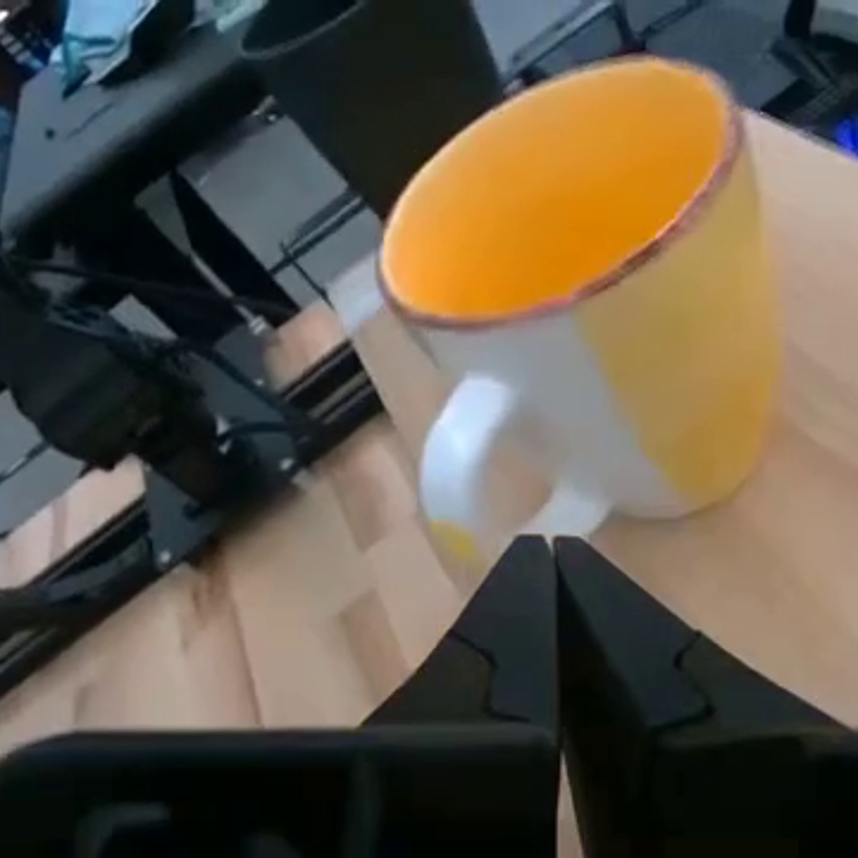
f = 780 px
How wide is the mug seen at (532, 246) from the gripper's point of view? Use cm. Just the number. 8.1
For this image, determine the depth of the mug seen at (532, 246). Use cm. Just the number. 20.7
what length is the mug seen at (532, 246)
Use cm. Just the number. 11.4
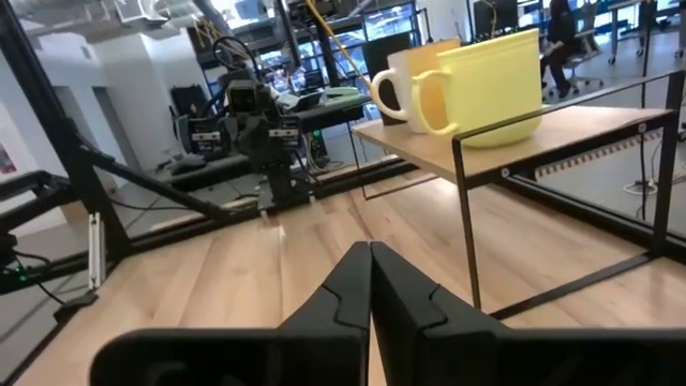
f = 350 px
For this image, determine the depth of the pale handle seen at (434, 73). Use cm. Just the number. 31.3
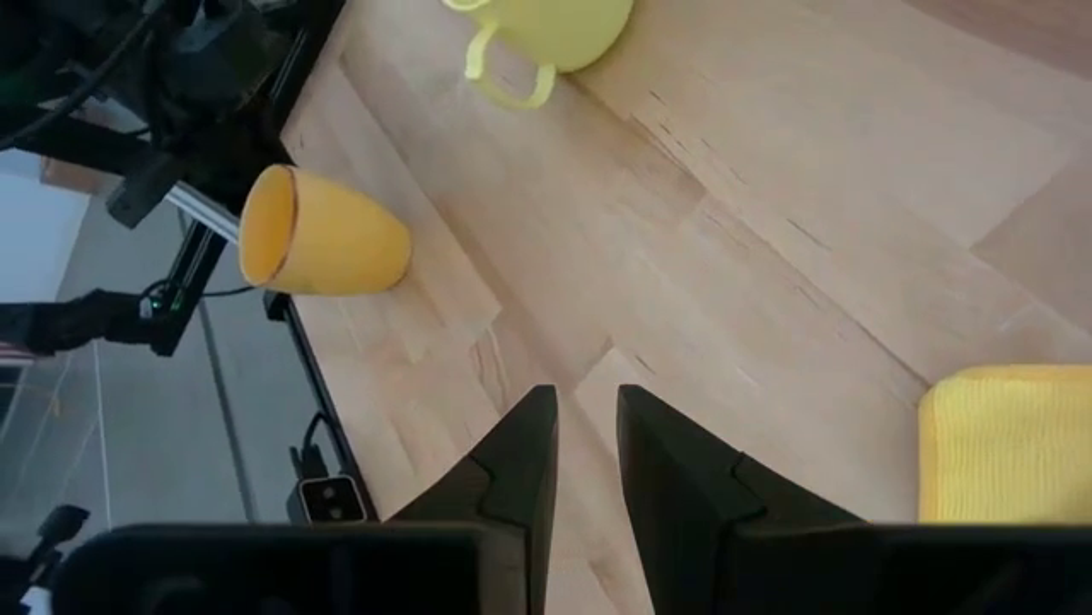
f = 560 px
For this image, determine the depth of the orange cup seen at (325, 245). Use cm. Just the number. 38.4
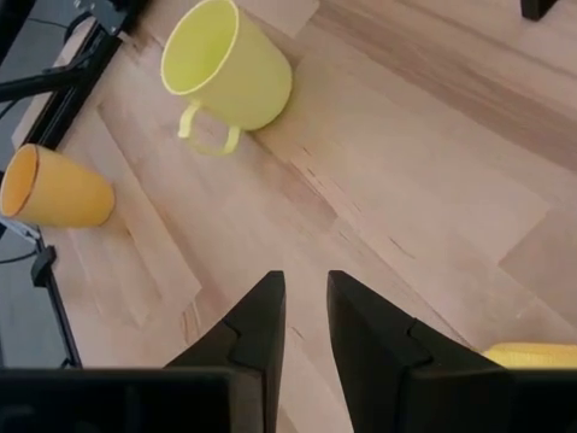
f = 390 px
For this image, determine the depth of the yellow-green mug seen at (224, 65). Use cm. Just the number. 29.5
